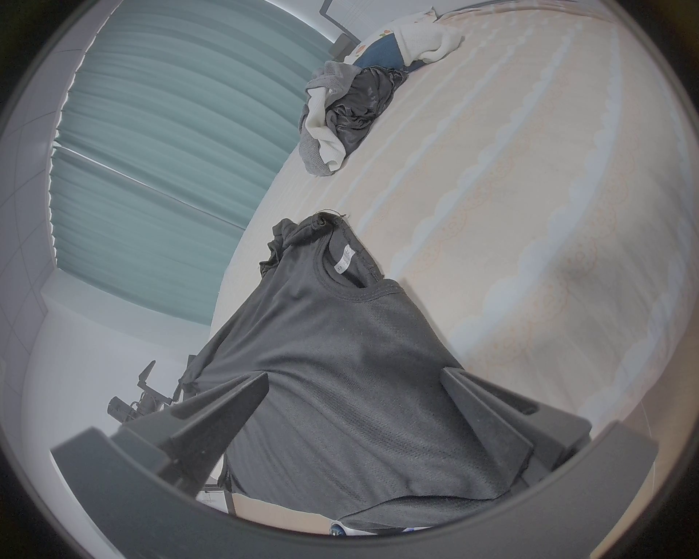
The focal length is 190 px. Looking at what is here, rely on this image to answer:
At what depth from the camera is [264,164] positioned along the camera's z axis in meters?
1.30

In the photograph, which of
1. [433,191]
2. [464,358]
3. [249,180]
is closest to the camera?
[464,358]

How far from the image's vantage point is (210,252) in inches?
64.34

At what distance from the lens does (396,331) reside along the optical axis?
116mm

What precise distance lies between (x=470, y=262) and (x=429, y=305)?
3.8 cm

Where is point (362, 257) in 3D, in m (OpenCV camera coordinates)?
(0.013, -0.022, 0.180)

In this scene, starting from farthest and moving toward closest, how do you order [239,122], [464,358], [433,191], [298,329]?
1. [239,122]
2. [298,329]
3. [433,191]
4. [464,358]

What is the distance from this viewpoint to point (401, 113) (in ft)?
0.75

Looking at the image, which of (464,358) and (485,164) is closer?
(464,358)

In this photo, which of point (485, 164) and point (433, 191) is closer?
point (485, 164)

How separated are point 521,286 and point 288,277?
0.27 m

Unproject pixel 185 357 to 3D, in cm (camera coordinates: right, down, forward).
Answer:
(-208.0, 98.2, 183.5)

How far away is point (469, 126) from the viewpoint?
12.9cm

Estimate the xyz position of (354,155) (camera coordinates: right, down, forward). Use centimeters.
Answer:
(1.0, -20.9, 28.4)

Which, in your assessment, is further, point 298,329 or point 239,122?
point 239,122

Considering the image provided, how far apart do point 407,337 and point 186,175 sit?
6.229ft

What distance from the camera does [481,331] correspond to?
88mm

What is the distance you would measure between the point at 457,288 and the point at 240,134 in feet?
5.62

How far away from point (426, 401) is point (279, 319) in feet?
0.65

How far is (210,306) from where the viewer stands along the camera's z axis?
6.845 feet

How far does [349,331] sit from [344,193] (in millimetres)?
201

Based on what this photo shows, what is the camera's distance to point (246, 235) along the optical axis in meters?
1.03

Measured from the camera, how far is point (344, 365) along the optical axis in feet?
0.43
